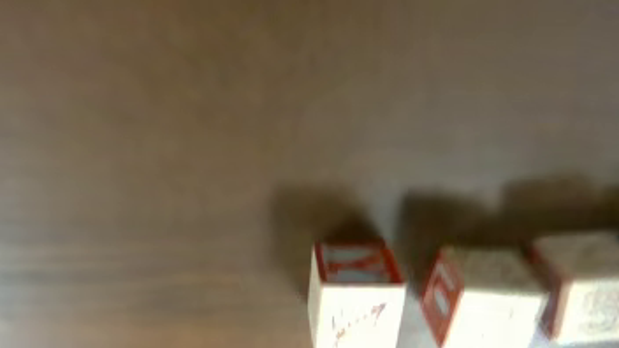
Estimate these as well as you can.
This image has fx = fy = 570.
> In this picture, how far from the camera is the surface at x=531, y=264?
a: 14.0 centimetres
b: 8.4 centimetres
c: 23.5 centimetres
c
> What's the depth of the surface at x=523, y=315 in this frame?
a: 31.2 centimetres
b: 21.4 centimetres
b
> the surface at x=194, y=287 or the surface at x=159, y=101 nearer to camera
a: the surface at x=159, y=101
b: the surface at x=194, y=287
a
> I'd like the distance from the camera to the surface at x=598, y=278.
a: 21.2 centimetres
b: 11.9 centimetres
a
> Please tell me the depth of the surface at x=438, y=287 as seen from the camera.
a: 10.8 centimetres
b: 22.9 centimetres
b
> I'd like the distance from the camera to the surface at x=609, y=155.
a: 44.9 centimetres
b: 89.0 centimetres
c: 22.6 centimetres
c
